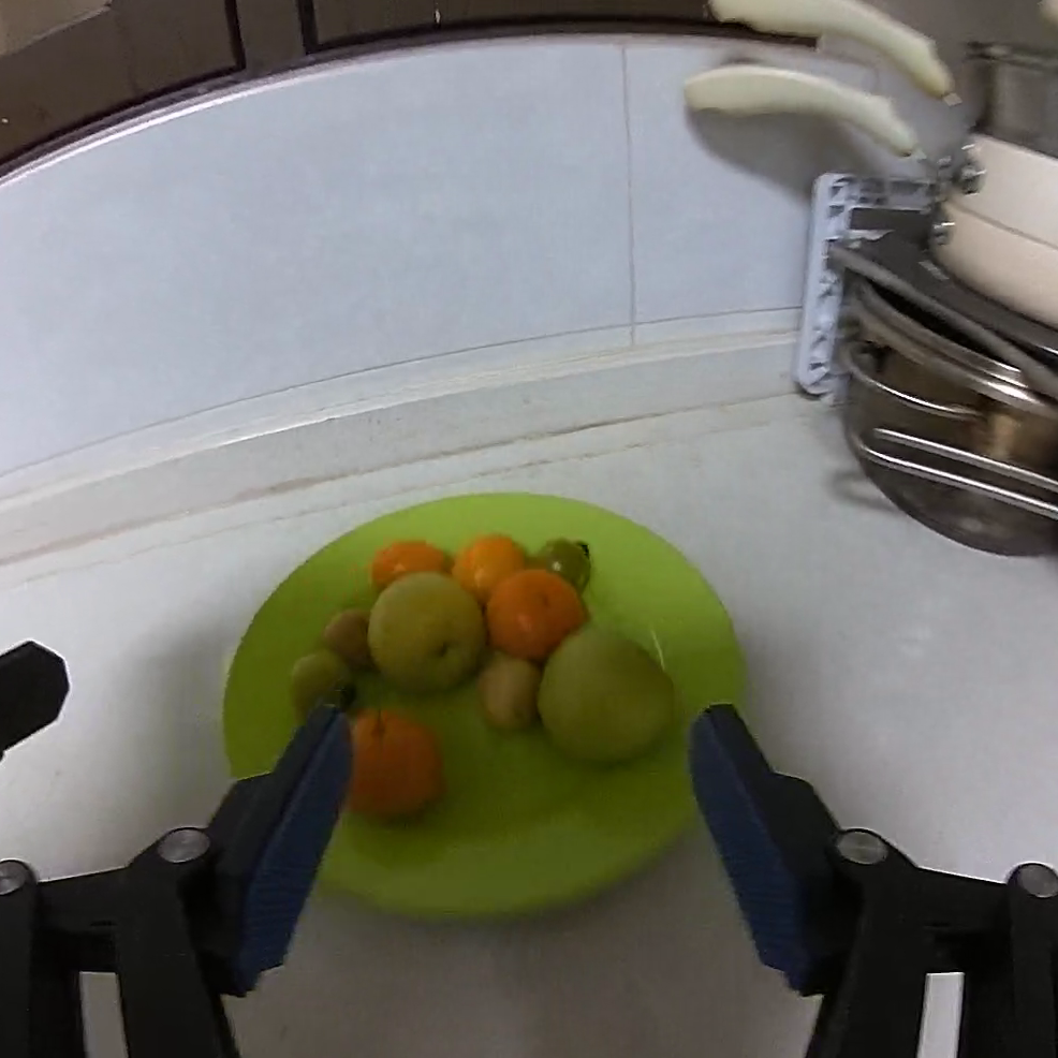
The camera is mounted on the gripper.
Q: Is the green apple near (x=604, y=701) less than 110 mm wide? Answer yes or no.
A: yes
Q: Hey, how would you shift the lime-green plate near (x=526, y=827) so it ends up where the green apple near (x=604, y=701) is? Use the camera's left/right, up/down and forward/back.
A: right 27 mm; up 48 mm; forward 1 mm
